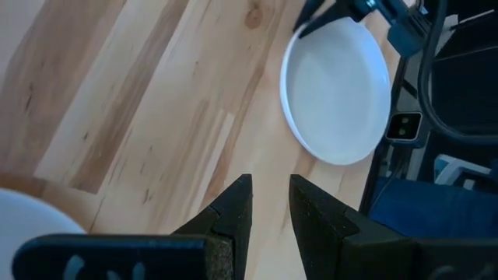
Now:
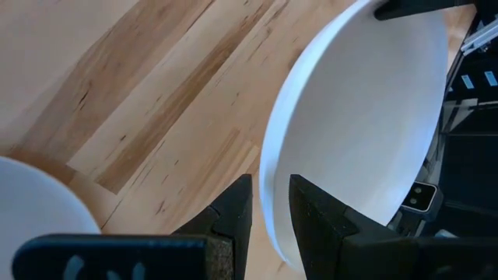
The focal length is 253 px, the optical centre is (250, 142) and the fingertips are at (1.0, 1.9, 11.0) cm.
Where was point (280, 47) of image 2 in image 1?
[231, 3]
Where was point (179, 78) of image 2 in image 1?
[130, 59]
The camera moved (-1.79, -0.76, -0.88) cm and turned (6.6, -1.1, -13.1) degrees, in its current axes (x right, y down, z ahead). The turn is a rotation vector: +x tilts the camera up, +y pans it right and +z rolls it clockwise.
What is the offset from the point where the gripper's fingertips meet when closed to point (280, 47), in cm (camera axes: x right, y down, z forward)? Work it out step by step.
In image 1: (231, 3)
Lens distortion: small
With the camera's turn undone = (231, 3) rotated by (-6.6, 1.1, 13.1) degrees = (264, 39)
Parallax in x = 264 - 280 = -16 px
Pixels from centre = 264 - 250 = 14 px
Depth = (focal length × move right - pixels from centre × move ahead) / parallax = (253 × (-1.79) - 14 × (-0.88)) / (-16) = (-452.87 - (-12.32)) / (-16) = -440.55 / (-16) = 27.5 cm
Right of the camera = (x - centre x) × depth / focal length = (280 - 250) × 27.5 / 253 = 3.3 cm
Down from the camera = (y - centre y) × depth / focal length = (47 - 142) × 27.5 / 253 = -10.3 cm
Offset = (right, down, depth) - fingertips = (3.3, -10.3, 27.5) - (1.0, 1.9, 11.0) = (2.3, -12.2, 16.5) cm
If I closed now, would that point be between the fingertips? no
